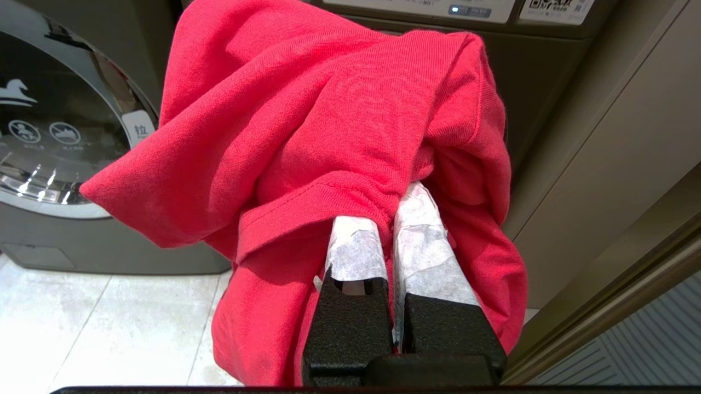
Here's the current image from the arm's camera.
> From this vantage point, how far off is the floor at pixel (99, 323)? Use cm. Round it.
101 cm
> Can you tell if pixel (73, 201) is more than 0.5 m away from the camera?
yes
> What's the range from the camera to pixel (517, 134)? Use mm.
703 mm
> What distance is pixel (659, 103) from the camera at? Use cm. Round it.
61 cm
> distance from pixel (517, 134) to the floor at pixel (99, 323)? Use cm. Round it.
120 cm
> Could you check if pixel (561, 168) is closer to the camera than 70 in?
yes
